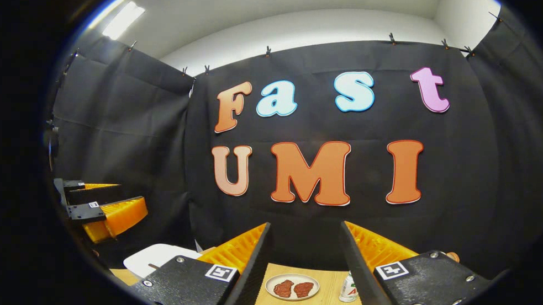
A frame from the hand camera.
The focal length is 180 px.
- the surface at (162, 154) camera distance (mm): 1066
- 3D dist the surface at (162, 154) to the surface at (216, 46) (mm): 1369
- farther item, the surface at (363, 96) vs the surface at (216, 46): surface at (216, 46)
